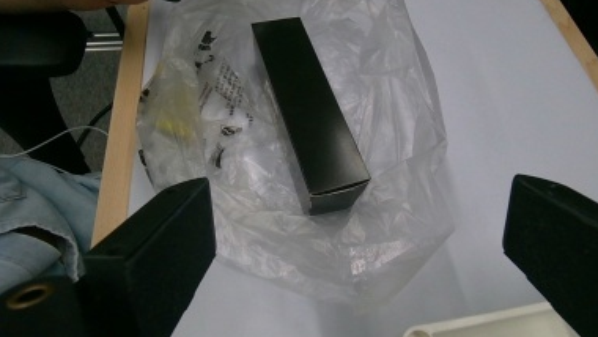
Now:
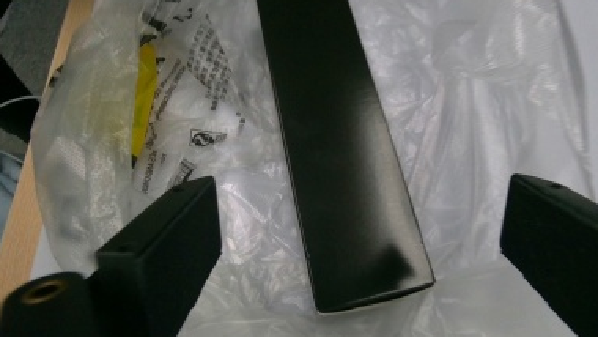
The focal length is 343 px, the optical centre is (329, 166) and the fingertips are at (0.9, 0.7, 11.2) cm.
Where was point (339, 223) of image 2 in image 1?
[317, 153]
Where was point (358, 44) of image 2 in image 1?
[320, 70]
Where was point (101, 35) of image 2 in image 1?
[171, 70]
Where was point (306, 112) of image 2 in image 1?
[294, 101]
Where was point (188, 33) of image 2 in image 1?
[214, 68]
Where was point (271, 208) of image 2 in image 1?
[275, 169]
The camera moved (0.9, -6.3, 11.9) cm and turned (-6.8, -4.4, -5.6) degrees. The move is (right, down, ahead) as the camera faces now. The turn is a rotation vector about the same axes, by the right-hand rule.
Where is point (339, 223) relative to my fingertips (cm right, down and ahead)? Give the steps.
Match in image 1: (317, 153)
Lens distortion: small
Corrected for the turn = (317, 153) rotated by (6.8, 4.4, 5.6) degrees = (347, 112)
Parallax in y = 112 - 223 = -111 px
Pixels from centre = 112 - 166 = -54 px
Depth = (focal length * move down - pixels from centre * move ahead) / parallax = (343 * (-6.3) - (-54) * 11.9) / (-111) = (-2160.9 - (-642.6)) / (-111) = -1518.3 / (-111) = 13.7 cm
Right of the camera = (x - centre x) * depth / focal length = (339 - 329) * 13.7 / 343 = 0.4 cm
Down from the camera = (y - centre y) * depth / focal length = (223 - 166) * 13.7 / 343 = 2.3 cm
Offset = (right, down, depth) - fingertips = (0.4, 2.3, 13.7) - (0.9, 0.7, 11.2) = (-0.5, 1.6, 2.5) cm
Between the fingers? no
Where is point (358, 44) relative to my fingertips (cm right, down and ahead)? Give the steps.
Match in image 1: (320, 70)
Lens distortion: small, but the parallax is too slight for a reliable depth
Depth by eye: about 16.7 cm
Right of the camera = (x - centre x) * depth / focal length = (358 - 329) * 16.7 / 343 = 1.4 cm
Down from the camera = (y - centre y) * depth / focal length = (44 - 166) * 16.7 / 343 = -5.9 cm
Offset = (right, down, depth) - fingertips = (1.4, -5.9, 16.7) - (0.9, 0.7, 11.2) = (0.5, -6.6, 5.5) cm
Between the fingers? no
